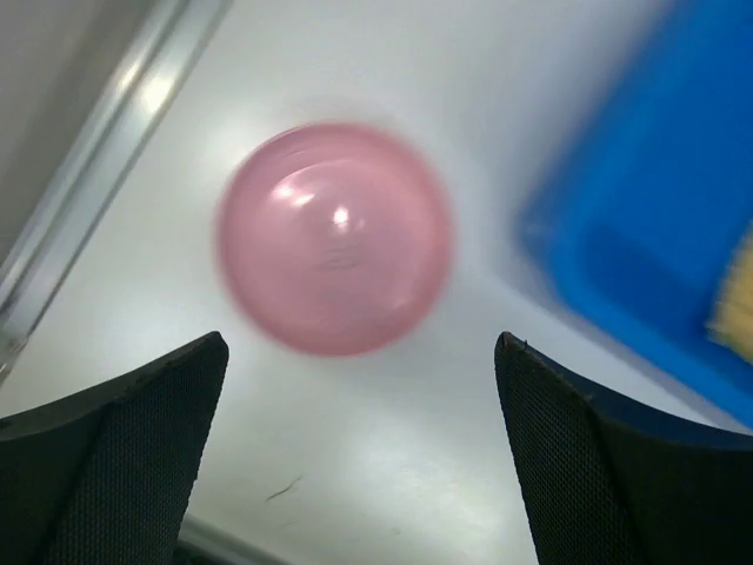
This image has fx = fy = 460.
Identify whether the pink round plate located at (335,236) is left or right of the gripper in the image. Pretty sure it's left.
How far does the camera sit from the pink round plate? Close to 414 mm.
